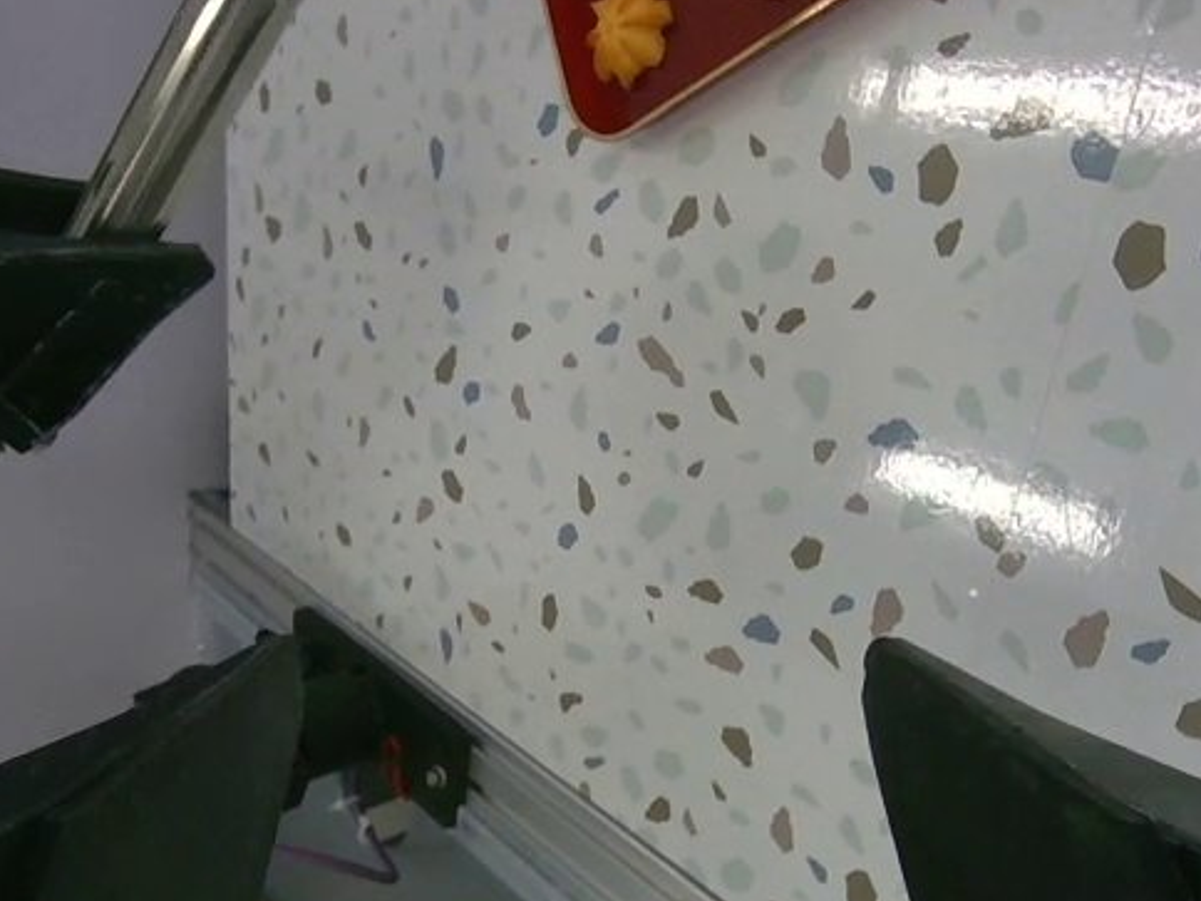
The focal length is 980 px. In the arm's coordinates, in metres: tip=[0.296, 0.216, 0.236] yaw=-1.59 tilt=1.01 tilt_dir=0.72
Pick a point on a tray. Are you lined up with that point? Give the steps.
Tray: at (723, 28)
Going straight down, the gripper lands at: (1119, 500)
Offset right in the picture ≈ -0.154 m
Offset up in the picture ≈ 0.164 m
Picture right, in the arm's axes = (cos(yaw), sin(yaw)) = (cos(-1.59), sin(-1.59)) = (-0.019, -1.000)
Picture up, in the arm's axes = (-sin(yaw), cos(yaw)) = (1.000, -0.019)
Move = offset right * picture right + offset up * picture up = -0.154 * (-0.019, -1.000) + 0.164 * (1.000, -0.019) = (0.167, 0.151) m
Goal = tip + move = (0.296, 0.216) + (0.167, 0.151) = (0.463, 0.367) m
Distance to move = sqrt(0.167^2 + 0.151^2) = 0.225 m
Lined up (within 0.02 m)? 0.225 >= 0.02, so no
